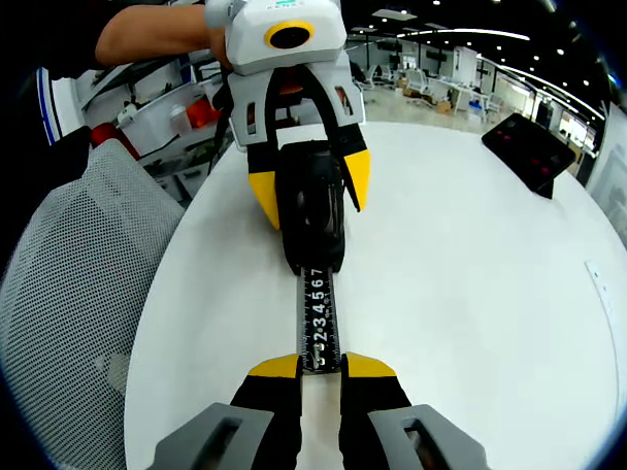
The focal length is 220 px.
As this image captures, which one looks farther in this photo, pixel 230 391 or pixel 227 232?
pixel 227 232

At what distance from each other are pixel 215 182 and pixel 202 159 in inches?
47.16

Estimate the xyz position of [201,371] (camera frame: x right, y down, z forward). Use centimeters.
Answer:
(-8.3, 9.8, 12.1)

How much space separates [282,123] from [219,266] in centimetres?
93.6

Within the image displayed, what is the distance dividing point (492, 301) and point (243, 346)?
20.1 cm

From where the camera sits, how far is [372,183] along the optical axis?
25.3cm

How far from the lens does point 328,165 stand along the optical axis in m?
0.135

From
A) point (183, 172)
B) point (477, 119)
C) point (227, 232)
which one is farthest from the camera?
point (477, 119)

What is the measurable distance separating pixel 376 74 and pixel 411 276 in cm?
570.5

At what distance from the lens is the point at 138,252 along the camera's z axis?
19.6 cm

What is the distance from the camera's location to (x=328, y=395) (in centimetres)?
10.7

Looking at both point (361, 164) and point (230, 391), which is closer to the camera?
point (230, 391)

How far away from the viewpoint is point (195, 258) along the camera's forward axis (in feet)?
0.660

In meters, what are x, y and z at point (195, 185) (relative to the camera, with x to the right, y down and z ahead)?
(-0.813, -0.352, 1.322)

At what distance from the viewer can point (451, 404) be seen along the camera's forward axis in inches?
3.41

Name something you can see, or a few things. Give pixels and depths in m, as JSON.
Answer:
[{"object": "tape measure", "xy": [311, 206], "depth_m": 0.138}]

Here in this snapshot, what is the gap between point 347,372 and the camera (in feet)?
0.260

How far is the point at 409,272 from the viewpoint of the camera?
0.535 feet
